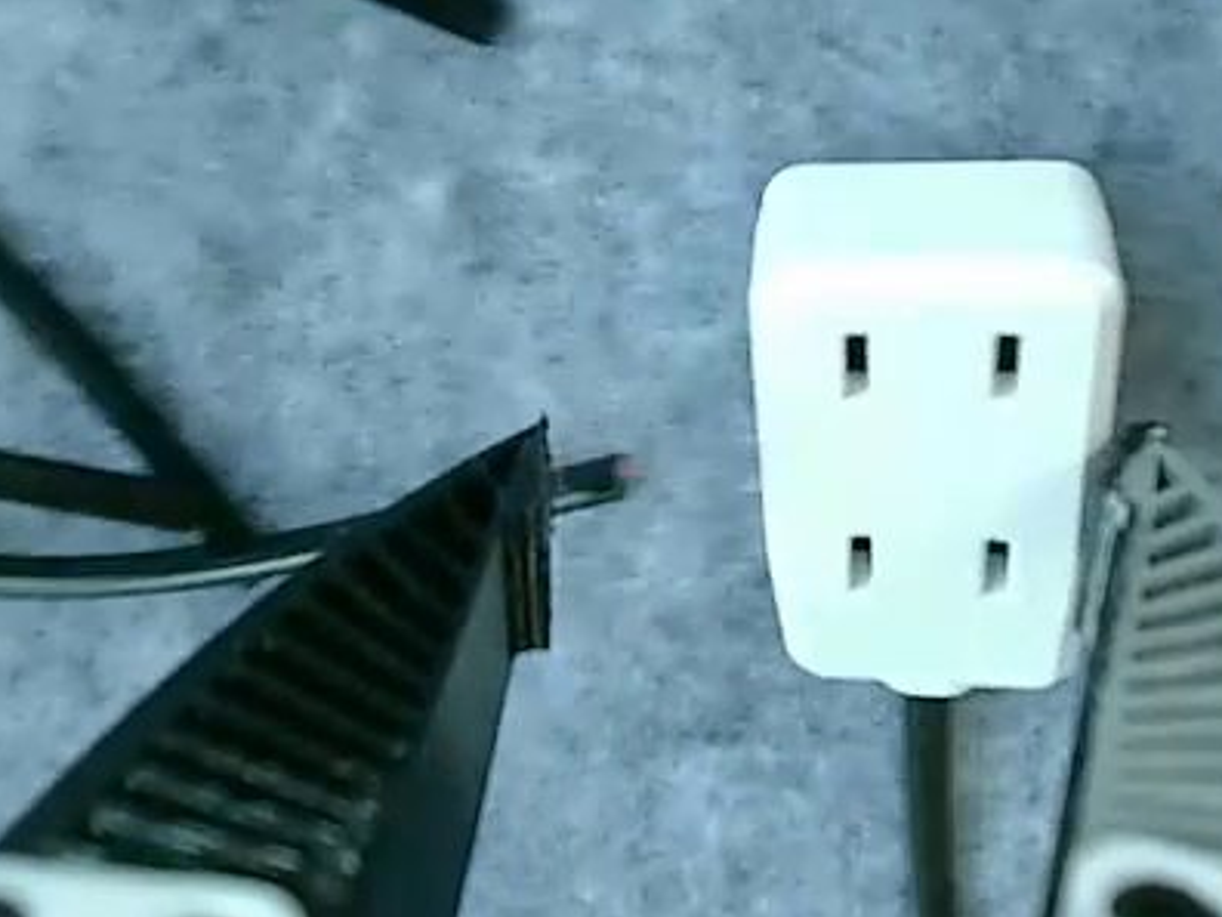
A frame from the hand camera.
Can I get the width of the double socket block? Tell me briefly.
A gripper closing on the double socket block needs an opening of about 1.1 inches.
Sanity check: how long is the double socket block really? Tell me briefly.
Tip to tip, the double socket block measures about 2.0 inches.
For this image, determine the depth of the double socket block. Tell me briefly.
The double socket block appears at a camera distance of 4.4 inches.
